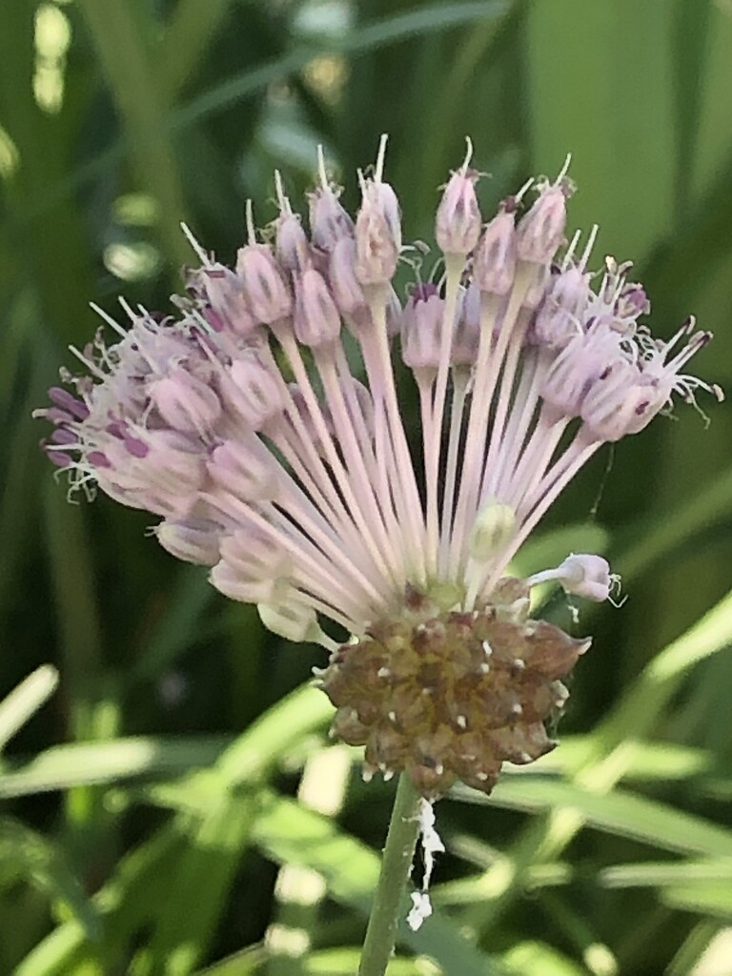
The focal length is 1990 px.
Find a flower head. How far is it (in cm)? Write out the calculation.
Location: (355, 468)
Edges: (248, 209), (551, 745)
Size in pixels = sqrt((551 - 248)^2 + (745 - 209)^2) = 616 px
Physical size ≈ 4.2 cm
Depth = focal length * physical size / size in pixels = 1990 * 4.2 / 616 = 13.6 cm
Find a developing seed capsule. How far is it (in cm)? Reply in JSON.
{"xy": [458, 212], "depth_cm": 13.9}
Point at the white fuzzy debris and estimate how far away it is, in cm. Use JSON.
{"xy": [429, 859], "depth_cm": 14.6}
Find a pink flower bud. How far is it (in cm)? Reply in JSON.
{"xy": [377, 234], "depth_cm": 13.6}
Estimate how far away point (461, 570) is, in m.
0.135
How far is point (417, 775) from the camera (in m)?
0.127
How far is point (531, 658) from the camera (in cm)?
13.0
